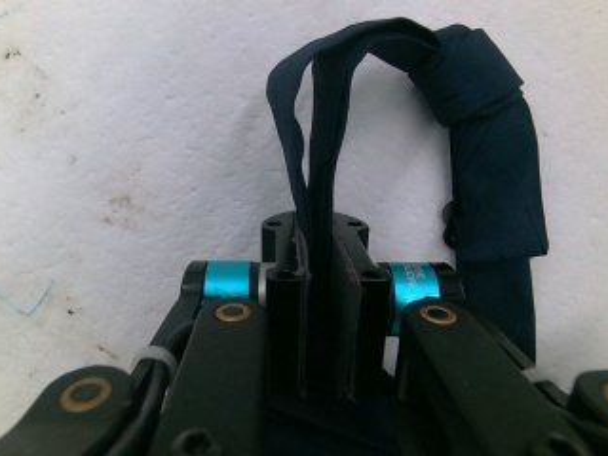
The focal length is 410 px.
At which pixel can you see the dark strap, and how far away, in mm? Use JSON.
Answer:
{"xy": [479, 143], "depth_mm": 106}

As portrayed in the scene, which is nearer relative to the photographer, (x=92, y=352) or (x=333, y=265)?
(x=333, y=265)

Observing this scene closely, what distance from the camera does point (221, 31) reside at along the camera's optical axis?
0.369ft

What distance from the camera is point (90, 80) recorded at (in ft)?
0.368

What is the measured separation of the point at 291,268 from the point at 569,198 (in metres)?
0.082

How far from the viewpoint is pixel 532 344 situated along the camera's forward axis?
10.1cm

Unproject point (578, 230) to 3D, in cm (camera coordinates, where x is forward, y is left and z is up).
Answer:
(11.4, -7.2, -0.1)

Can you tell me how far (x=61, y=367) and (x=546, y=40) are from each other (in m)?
0.161

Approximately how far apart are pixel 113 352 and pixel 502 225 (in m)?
0.105

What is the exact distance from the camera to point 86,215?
113 mm

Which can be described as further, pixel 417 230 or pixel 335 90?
pixel 417 230

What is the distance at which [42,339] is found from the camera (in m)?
0.113

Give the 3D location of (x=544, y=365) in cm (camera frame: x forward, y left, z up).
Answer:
(11.2, -6.2, -3.6)

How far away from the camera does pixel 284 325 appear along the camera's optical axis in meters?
0.076

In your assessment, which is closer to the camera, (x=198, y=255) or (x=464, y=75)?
(x=464, y=75)

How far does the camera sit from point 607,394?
5.8 cm

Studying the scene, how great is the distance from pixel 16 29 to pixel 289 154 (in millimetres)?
94

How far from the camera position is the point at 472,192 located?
0.343 feet
